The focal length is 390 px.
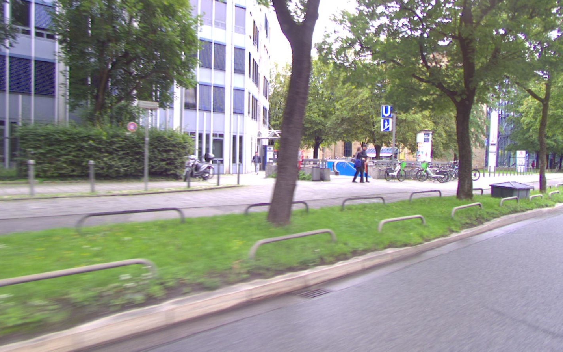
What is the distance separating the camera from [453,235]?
8.46 m

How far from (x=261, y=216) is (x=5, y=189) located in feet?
27.4

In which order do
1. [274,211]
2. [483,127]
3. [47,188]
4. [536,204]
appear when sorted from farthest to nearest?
[483,127] > [536,204] > [47,188] > [274,211]

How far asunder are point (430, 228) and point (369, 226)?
1.40m

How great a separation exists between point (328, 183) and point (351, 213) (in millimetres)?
7606

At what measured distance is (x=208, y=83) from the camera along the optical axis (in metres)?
28.3

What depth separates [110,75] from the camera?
20.8 m

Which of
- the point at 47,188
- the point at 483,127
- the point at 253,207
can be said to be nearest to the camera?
the point at 253,207

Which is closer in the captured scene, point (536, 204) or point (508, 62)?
point (508, 62)

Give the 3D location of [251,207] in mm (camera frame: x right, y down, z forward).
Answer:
(-777, 750, 9870)

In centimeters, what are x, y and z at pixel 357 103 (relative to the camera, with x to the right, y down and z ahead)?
(784, -725, 4092)

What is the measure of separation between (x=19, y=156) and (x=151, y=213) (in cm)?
943

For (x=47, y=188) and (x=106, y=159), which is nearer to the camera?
(x=47, y=188)

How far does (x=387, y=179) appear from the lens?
70.2 feet

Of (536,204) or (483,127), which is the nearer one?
(536,204)

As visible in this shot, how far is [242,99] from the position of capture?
30375 millimetres

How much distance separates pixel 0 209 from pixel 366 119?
118ft

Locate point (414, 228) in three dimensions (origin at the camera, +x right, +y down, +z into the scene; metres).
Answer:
(2.66, 1.01, 8.04)

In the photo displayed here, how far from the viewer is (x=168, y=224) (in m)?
6.98

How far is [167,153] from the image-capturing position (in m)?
17.3

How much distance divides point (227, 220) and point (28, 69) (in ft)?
65.1

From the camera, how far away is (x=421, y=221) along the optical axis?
8.87 m

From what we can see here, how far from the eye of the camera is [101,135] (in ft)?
50.4
